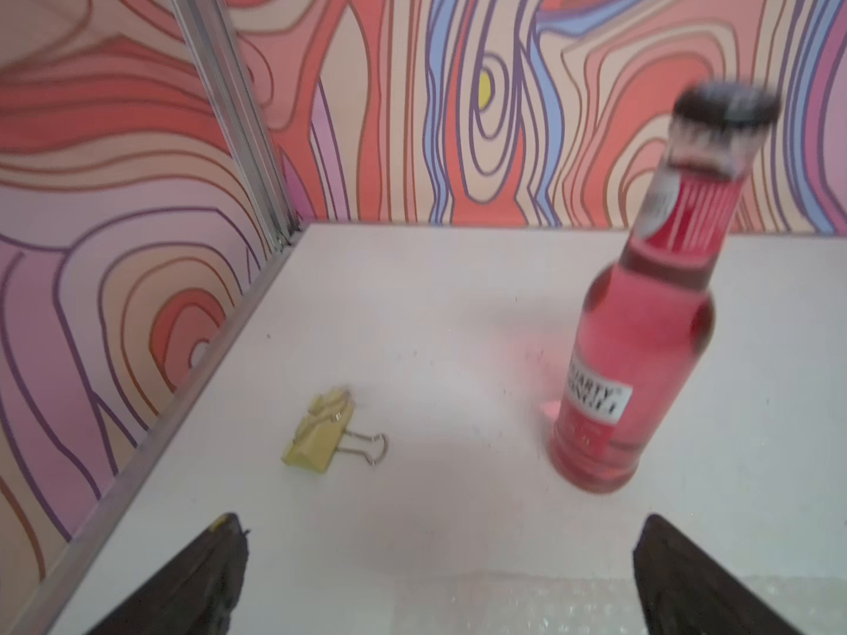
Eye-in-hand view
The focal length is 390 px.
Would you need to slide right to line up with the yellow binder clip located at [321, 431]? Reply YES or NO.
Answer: NO.
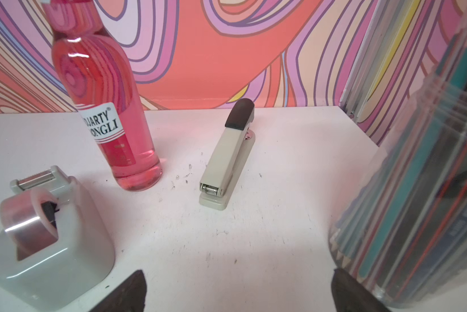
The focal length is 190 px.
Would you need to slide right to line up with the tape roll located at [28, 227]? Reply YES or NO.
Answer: NO.
